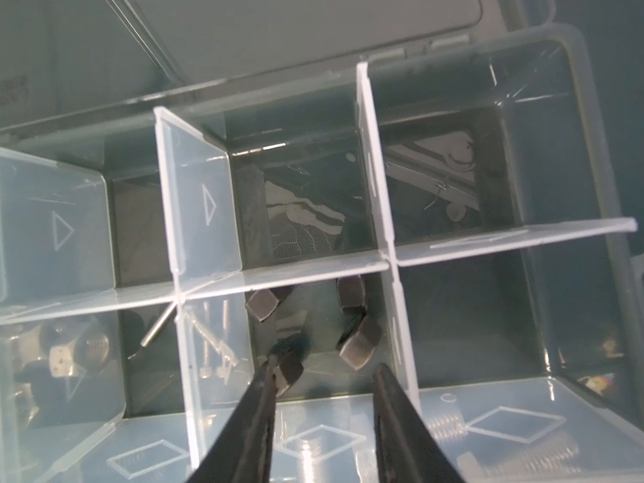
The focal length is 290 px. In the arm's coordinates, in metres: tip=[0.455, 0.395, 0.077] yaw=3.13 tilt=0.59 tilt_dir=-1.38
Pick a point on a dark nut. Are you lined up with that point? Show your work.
Dark nut: pixel (358, 340)
Where the gripper would land: (332, 335)
Gap right in the picture ≈ 0.013 m
Gap up in the picture ≈ 0.000 m
Picture right, in the arm's axes = (cos(yaw), sin(yaw)) = (cos(3.13), sin(3.13)) = (-1.000, 0.012)
Picture up, in the arm's axes = (-sin(yaw), cos(yaw)) = (-0.012, -1.000)
Move = gap right * picture right + gap up * picture up = 0.013 * (-1.000, 0.012) + 0.000 * (-0.012, -1.000) = (-0.013, 0.000) m
Target = tip + move = (0.455, 0.395) + (-0.013, 0.000) = (0.442, 0.395) m
Length of the move = sqrt((-0.013)^2 + 0.000^2) = 0.013 m
Lined up (within 0.02 m)? 0.013 < 0.02, so yes
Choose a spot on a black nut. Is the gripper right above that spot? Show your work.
Black nut: pixel (264, 299)
Where the gripper would land: (332, 335)
Gap right in the picture ≈ -0.029 m
Gap up in the picture ≈ 0.019 m
Picture right, in the arm's axes = (cos(yaw), sin(yaw)) = (cos(3.13), sin(3.13)) = (-1.000, 0.012)
Picture up, in the arm's axes = (-sin(yaw), cos(yaw)) = (-0.012, -1.000)
Move = gap right * picture right + gap up * picture up = -0.029 * (-1.000, 0.012) + 0.019 * (-0.012, -1.000) = (0.029, -0.019) m
Target = tip + move = (0.455, 0.395) + (0.029, -0.019) = (0.484, 0.376) m
Length of the move = sqrt(0.029^2 + (-0.019)^2) = 0.035 m
Lined up (within 0.02 m)? 0.035 >= 0.02, so no
